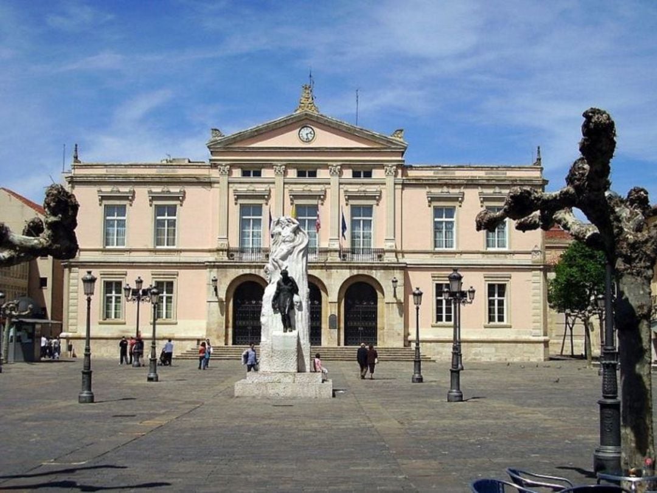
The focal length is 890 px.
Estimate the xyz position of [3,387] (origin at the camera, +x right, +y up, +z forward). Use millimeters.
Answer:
(-11102, -4828, 30594)

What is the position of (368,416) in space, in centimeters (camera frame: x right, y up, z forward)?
(93, -396, 2088)

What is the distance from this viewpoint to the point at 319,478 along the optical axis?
12.1 meters

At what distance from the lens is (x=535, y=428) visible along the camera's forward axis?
60.0 feet

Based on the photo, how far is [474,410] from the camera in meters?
22.8

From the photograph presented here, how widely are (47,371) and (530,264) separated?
2961 centimetres

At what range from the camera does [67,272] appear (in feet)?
185

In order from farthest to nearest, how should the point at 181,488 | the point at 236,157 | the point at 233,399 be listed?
1. the point at 236,157
2. the point at 233,399
3. the point at 181,488

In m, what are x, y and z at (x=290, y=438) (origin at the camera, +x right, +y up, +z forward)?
(-0.70, -3.53, 16.44)

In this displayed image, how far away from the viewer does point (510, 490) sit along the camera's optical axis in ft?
37.2

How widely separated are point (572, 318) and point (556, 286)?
17065 mm

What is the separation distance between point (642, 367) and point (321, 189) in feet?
149

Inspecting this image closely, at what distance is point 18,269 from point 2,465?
6090 cm

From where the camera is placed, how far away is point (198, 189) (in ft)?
185

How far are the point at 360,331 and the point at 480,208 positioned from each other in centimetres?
1073

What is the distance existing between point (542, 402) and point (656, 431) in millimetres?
7643

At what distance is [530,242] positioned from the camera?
5622cm

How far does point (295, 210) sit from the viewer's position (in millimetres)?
56062

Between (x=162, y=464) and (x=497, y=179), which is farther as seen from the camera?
(x=497, y=179)

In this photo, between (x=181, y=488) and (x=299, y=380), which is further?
(x=299, y=380)

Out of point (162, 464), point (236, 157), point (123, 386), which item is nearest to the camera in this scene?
point (162, 464)

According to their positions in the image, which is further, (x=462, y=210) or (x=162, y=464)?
(x=462, y=210)

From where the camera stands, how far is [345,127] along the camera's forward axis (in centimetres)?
5569
